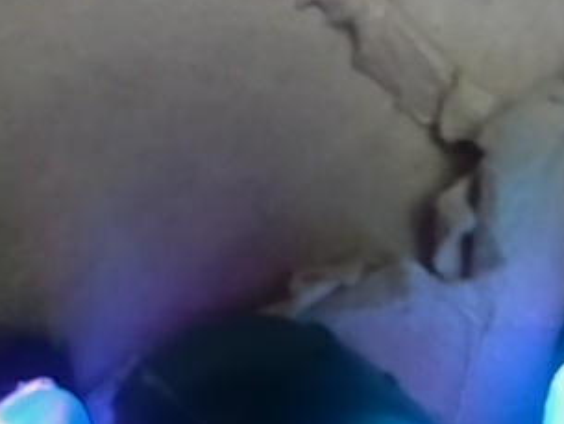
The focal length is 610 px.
Along the viewing direction, how far away is pixel x=235, y=121? A rough figure will do. -> 53 millimeters
Along the viewing direction, how far away is pixel x=357, y=354? A rough figure will do. -> 58 millimeters
Along the viewing direction, how far away is pixel x=193, y=169? A rough figure will do. -> 54 millimeters
Along the viewing direction, how far away is pixel x=85, y=206? A rough figure will do. -> 54 millimeters
Along the viewing direction, how far away is pixel x=121, y=21? A rough figure will do. -> 51 millimeters
Along the viewing direction, how far away is pixel x=514, y=252? A rough figure will do. -> 55 millimeters
